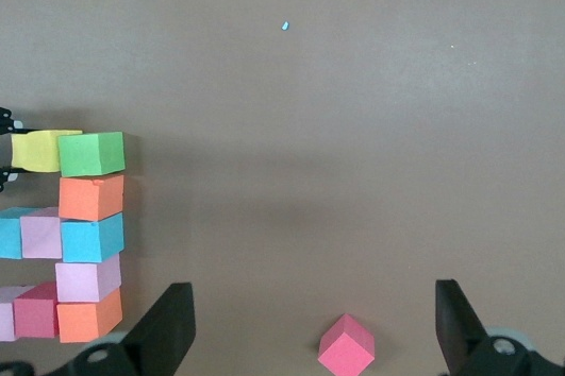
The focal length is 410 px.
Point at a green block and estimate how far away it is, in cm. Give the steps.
Position in the image: (90, 153)
Edge pixels: (90, 133), (93, 176)
Span in the image = sqrt((93 - 90)**2 + (176 - 133)**2) = 43 px
Actual span ~ 6.1 cm
Distance = focal length * actual span / span in the image = 410 * 6.1 / 43 = 58.2 cm
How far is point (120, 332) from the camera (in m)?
0.671
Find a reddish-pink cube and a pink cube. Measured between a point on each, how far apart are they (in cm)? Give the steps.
Reddish-pink cube: pixel (36, 321), depth ~ 61.1 cm
Pink cube: pixel (346, 346), depth ~ 59.1 cm
Offset in the image plane ~ 46.4 cm
Depth offset = 61.1 - 59.1 = 2.0 cm
Distance = sqrt(offset in the image plane**2 + depth offset**2) = sqrt(46.4**2 + 2.0**2) = 46.4 cm
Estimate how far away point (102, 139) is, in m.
0.591
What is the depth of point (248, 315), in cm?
65.7
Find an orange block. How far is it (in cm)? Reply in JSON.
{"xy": [83, 321], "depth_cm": 60.4}
